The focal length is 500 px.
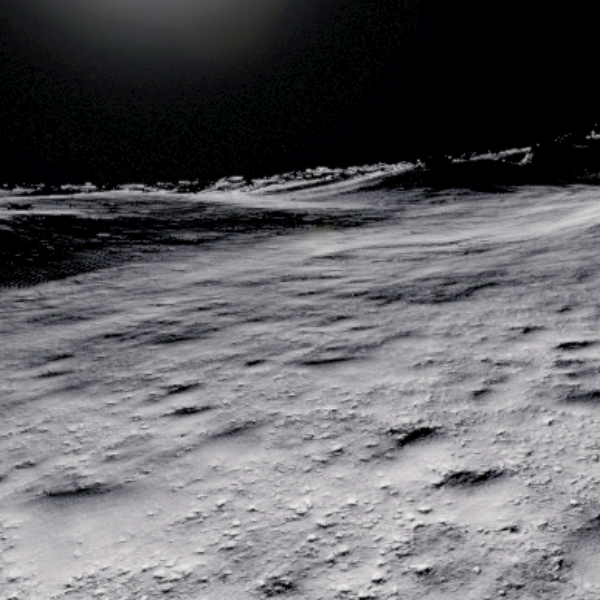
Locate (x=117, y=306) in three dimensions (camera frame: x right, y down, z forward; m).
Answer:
(-5.03, 0.25, 14.82)

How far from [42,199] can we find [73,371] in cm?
2810

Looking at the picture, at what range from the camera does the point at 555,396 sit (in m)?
5.57

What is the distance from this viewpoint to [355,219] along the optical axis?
28.0 meters

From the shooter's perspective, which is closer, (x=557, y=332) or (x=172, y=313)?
(x=557, y=332)

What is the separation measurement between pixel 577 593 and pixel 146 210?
31425 mm

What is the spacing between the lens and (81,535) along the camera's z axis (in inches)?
177

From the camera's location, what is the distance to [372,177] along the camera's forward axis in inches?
1919

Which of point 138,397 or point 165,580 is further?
point 138,397

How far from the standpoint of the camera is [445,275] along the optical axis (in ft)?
45.7

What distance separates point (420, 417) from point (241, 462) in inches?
82.5

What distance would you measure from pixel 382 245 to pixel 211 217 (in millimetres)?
12222

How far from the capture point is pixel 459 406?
18.8 ft

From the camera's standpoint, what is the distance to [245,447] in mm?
5654

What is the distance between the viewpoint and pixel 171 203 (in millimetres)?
33338

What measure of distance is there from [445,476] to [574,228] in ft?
54.4

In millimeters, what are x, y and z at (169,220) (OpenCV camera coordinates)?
(-6865, -4157, 28601)

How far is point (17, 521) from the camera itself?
4945 mm

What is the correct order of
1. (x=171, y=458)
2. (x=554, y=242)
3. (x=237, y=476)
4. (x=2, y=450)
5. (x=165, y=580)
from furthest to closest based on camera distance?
1. (x=554, y=242)
2. (x=2, y=450)
3. (x=171, y=458)
4. (x=237, y=476)
5. (x=165, y=580)

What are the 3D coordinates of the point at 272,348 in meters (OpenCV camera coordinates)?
(-0.48, 0.94, 9.48)

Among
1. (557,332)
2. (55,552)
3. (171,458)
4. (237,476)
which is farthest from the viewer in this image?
(557,332)

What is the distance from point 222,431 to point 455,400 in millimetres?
2902

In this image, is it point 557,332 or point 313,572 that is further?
point 557,332
